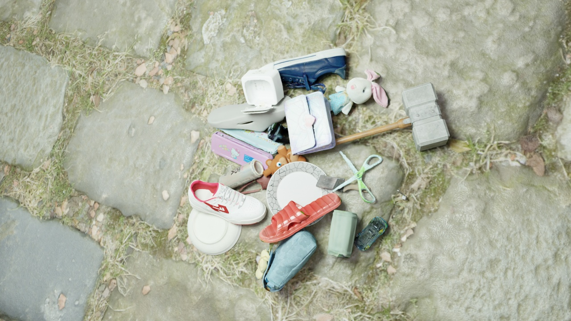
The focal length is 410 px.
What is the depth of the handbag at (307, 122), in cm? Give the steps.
Opposite edges: (302, 94), (311, 153)
True span across the view ≈ 16.6 cm
Span in pixels = sqrt((311 - 302)^2 + (153 - 94)^2) = 60 px
Depth = focal length * true span / span in pixels = 410 * 16.6 / 60 = 113.4 cm
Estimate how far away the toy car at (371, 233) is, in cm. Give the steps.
Opposite edges: (384, 219), (356, 247)
True span across the view ≈ 10.7 cm
Span in pixels = sqrt((384 - 356)^2 + (247 - 219)^2) = 40 px
Depth = focal length * true span / span in pixels = 410 * 10.7 / 40 = 109.7 cm
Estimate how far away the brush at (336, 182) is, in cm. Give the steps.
Opposite edges: (317, 180), (358, 188)
True span across the view ≈ 11.7 cm
Span in pixels = sqrt((358 - 317)^2 + (188 - 180)^2) = 42 px
Depth = focal length * true span / span in pixels = 410 * 11.7 / 42 = 114.2 cm
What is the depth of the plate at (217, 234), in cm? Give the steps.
Opposite edges: (187, 224), (238, 239)
True span across the view ≈ 16.3 cm
Span in pixels = sqrt((238 - 187)^2 + (239 - 224)^2) = 53 px
Depth = focal length * true span / span in pixels = 410 * 16.3 / 53 = 126.1 cm
